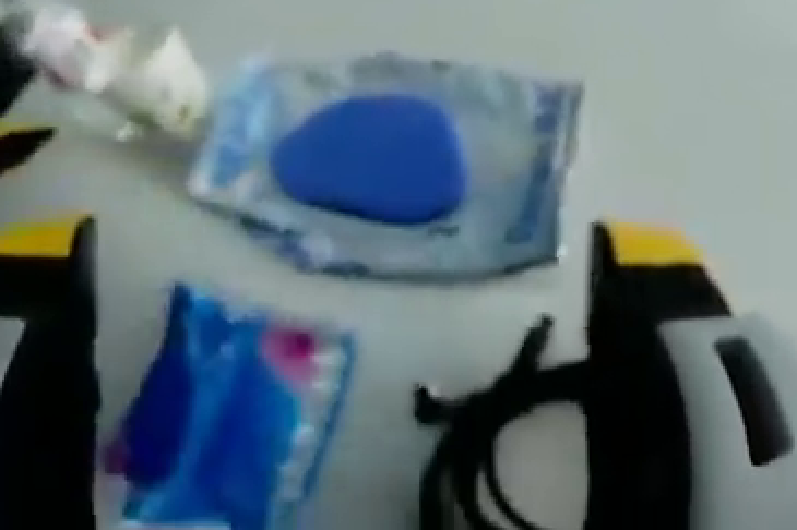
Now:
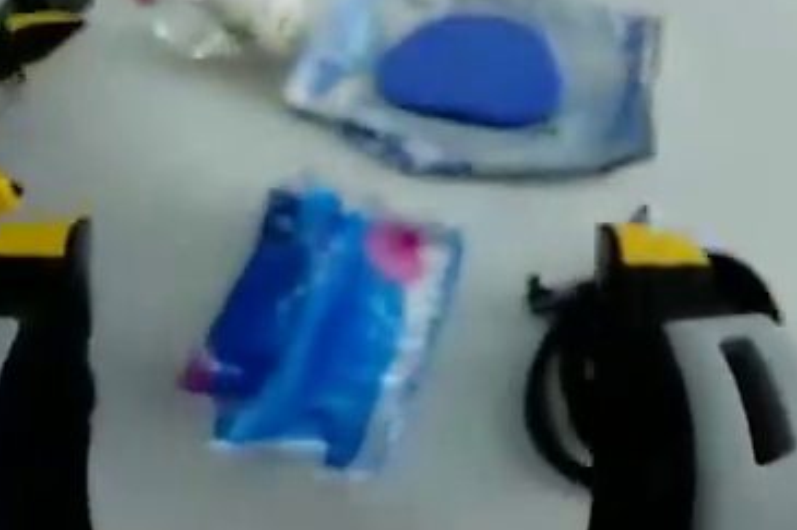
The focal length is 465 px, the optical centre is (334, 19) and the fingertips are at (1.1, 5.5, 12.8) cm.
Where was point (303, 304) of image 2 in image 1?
[196, 405]
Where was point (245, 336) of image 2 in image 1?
[155, 426]
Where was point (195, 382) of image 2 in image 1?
[111, 464]
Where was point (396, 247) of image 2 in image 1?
[290, 350]
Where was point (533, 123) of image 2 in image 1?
[433, 219]
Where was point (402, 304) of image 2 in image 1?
[295, 408]
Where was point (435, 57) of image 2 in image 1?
[334, 146]
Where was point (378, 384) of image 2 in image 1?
[274, 482]
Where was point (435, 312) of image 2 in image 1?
[328, 417]
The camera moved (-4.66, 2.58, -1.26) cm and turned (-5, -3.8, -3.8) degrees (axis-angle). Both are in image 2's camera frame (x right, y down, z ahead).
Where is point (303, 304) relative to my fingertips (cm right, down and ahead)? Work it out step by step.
Match in image 1: (196, 405)
Lens distortion: too large to triangulate
Estimated depth ≈ 16.5 cm
Right of the camera ≈ -1.3 cm
Down from the camera ≈ 11.7 cm
Offset = (right, down, depth) - fingertips = (-1.3, 11.7, 16.5) - (1.1, 5.5, 12.8) = (-2.4, 6.2, 3.7) cm
If I closed now, would that point be between the fingertips? no
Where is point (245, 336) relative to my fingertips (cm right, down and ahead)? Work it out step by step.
Match in image 1: (155, 426)
Lens distortion: too large to triangulate
Estimated depth ≈ 17.3 cm
Right of the camera ≈ -4.0 cm
Down from the camera ≈ 14.5 cm
Offset = (right, down, depth) - fingertips = (-4.0, 14.5, 17.3) - (1.1, 5.5, 12.8) = (-5.1, 9.0, 4.5) cm
If I closed now, would that point be between the fingertips? no
